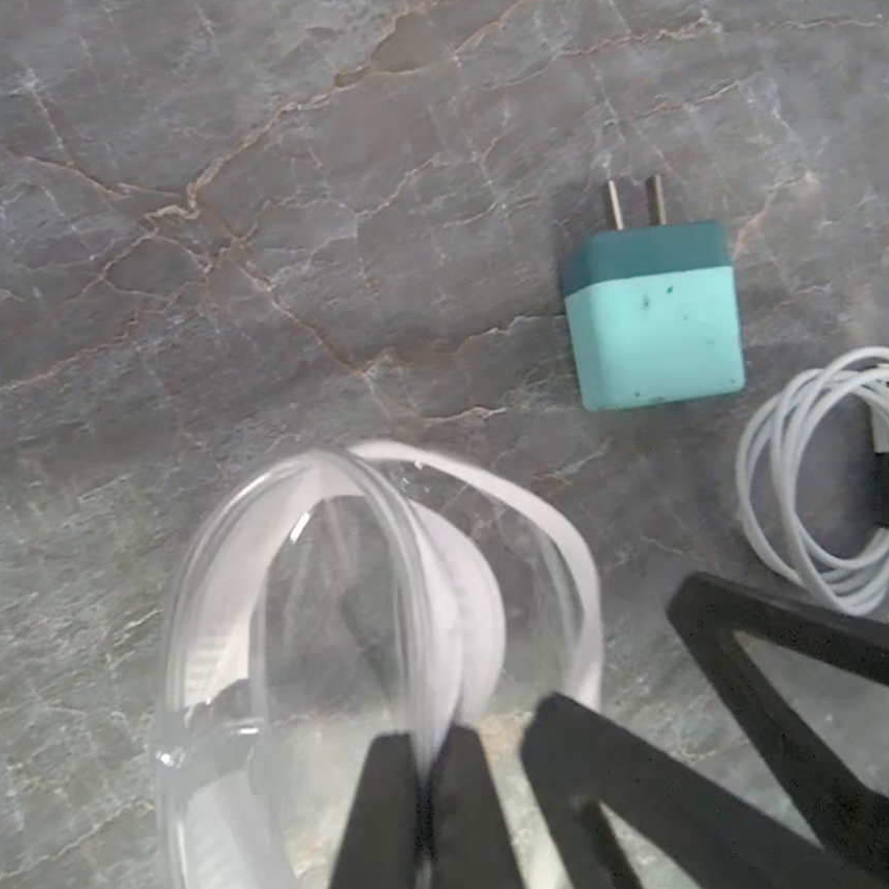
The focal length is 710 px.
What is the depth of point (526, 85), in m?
0.217
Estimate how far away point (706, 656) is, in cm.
16.6
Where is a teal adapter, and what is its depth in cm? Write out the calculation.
Position in the image: (659, 325)
Endpoints: (565, 305), (734, 279)
Size in pixels = sqrt((734 - 565)**2 + (305 - 279)**2) = 171 px
True size ~ 4.5 cm
Depth = focal length * true size / size in pixels = 710 * 4.5 / 171 = 18.7 cm
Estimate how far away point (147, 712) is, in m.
0.186
